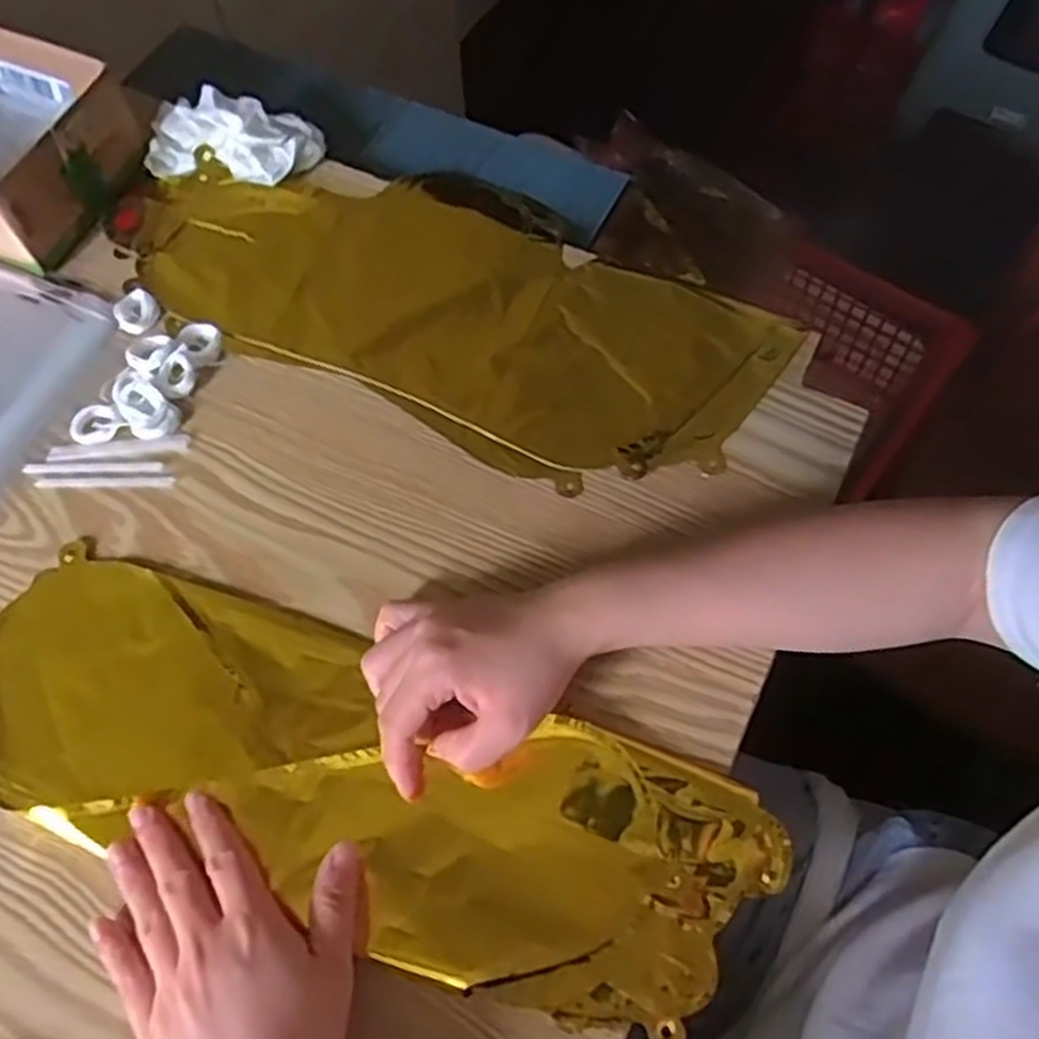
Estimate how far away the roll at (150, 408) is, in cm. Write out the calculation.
Edges: (115, 378), (174, 433)
True span ≈ 4.7 cm
Span in the image = √((174 − 115)² + (433 − 378)²) = 81 px
Focal length ≈ 870 px
Depth = focal length × true span ÷ span in the image = 870 × 4.7 ÷ 81 = 50.5 cm
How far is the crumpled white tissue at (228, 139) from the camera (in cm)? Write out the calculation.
Edges: (152, 130), (325, 142)
True span ≈ 11.7 cm
Span in the image = √((325 − 152)² + (142 − 130)²) = 173 px
Depth = focal length × true span ÷ span in the image = 870 × 11.7 ÷ 173 = 58.8 cm
